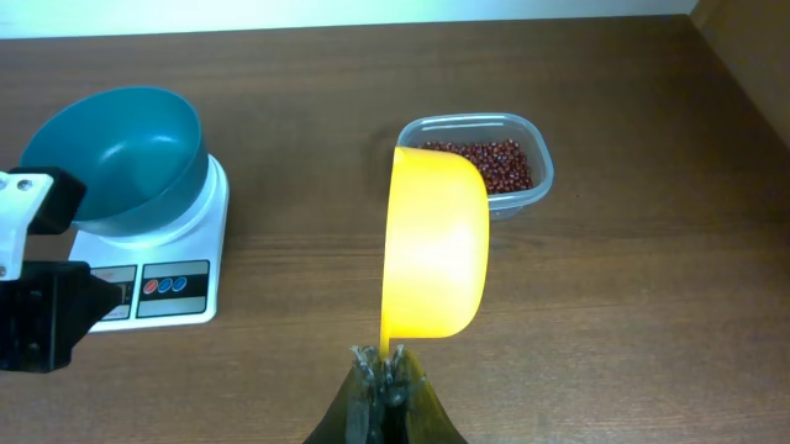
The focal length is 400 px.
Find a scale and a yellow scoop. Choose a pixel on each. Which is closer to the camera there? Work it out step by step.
Scale: pixel (161, 263), depth ≈ 41.2 cm
Yellow scoop: pixel (437, 213), depth ≈ 9.5 cm
Compare the depths: 9.5 < 41.2
Closer to the camera: yellow scoop
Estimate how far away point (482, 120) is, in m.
0.452
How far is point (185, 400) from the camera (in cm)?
36.7
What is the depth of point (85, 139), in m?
0.426
